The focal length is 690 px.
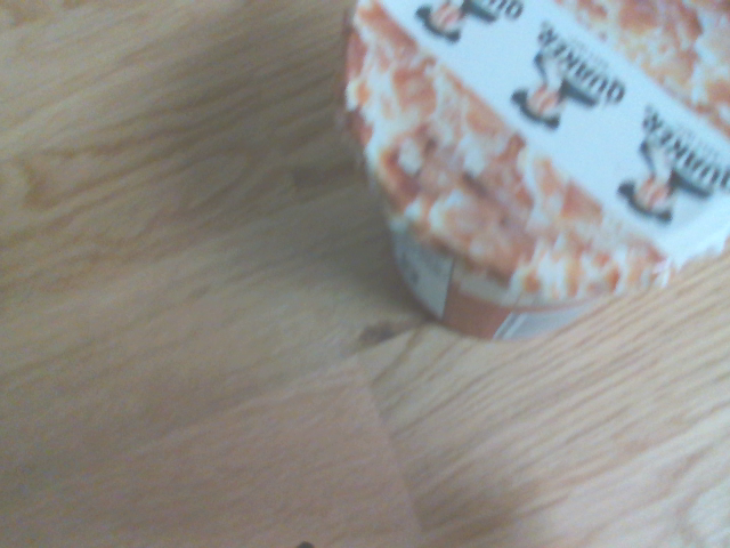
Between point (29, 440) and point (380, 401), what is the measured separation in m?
0.110

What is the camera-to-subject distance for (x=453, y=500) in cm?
20.5

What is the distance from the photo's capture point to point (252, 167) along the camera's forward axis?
0.242 metres

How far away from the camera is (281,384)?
0.218 m

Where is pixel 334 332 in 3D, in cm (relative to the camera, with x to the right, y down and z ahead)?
(-1.0, 2.1, 22.2)

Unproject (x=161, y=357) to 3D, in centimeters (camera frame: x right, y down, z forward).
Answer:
(-6.6, 2.9, 22.2)

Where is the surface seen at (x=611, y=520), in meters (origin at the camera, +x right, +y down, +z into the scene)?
(0.071, 0.073, 0.201)

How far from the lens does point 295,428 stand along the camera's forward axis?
213mm

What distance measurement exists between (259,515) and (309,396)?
37 millimetres

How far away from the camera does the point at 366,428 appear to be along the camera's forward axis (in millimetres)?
212

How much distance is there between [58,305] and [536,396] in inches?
6.16

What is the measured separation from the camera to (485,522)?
0.203 metres

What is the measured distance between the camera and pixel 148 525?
20.8 cm

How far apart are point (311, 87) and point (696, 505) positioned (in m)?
0.183

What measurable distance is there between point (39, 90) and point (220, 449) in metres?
0.148

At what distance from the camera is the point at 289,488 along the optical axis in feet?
0.684

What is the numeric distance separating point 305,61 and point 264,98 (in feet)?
0.069

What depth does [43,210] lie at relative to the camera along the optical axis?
0.240 m
